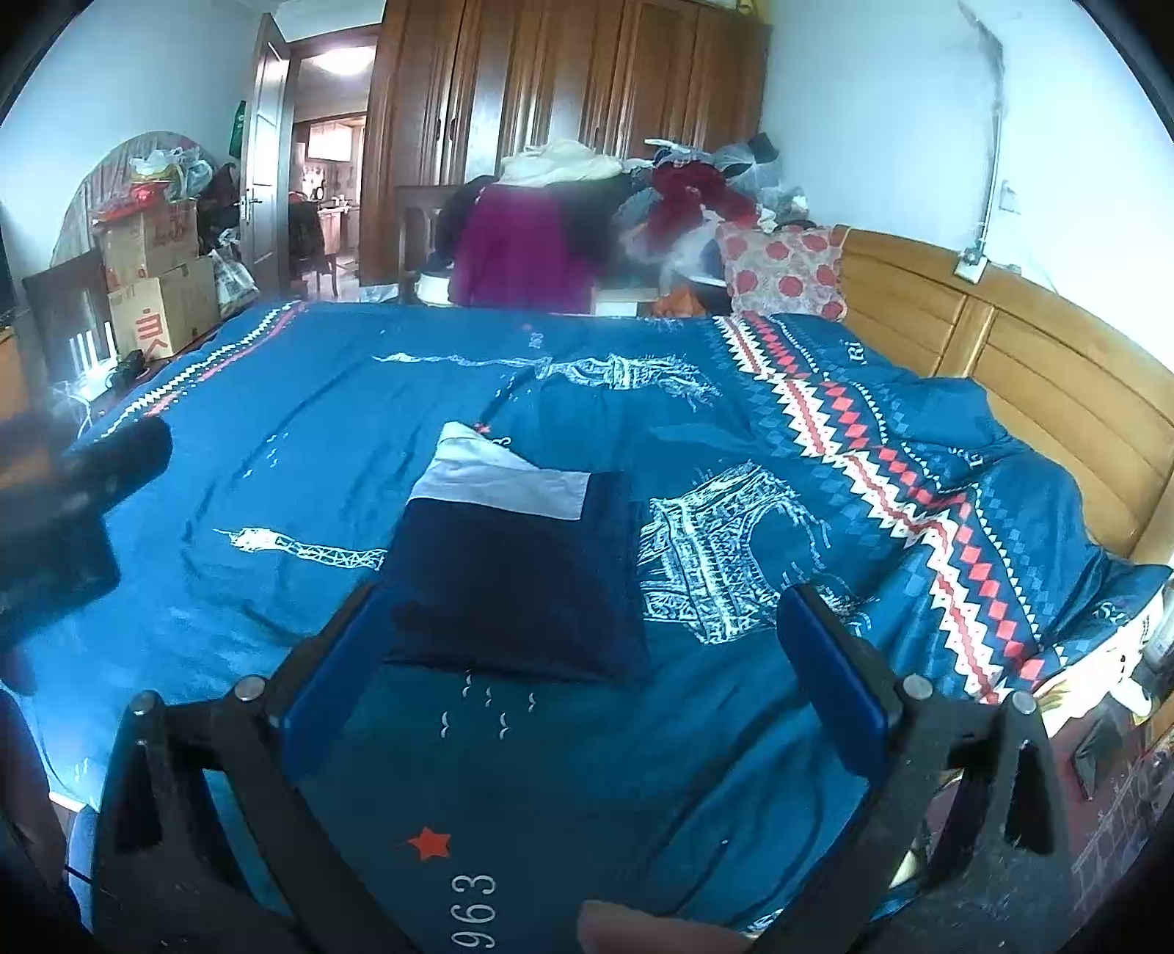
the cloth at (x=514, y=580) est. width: 27.3 centimetres.
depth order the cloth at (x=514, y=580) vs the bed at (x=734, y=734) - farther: The cloth.
